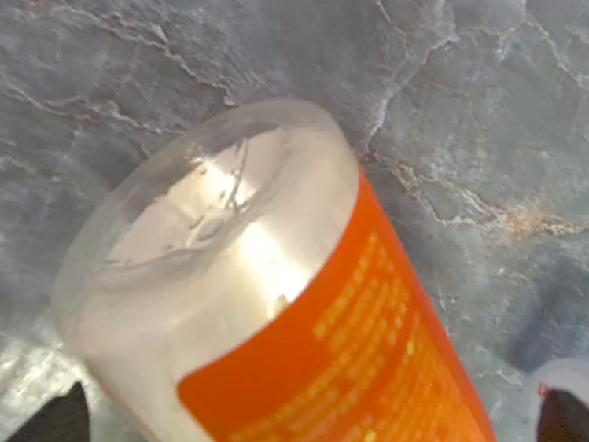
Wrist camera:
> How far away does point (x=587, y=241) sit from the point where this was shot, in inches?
7.2 in
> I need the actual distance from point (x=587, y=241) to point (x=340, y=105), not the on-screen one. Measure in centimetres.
10.3 cm
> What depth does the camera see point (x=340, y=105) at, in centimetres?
13.9 cm
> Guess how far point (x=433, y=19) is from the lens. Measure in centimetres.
13.9 cm
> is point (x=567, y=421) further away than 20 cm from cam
no
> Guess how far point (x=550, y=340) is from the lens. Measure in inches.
7.5 in
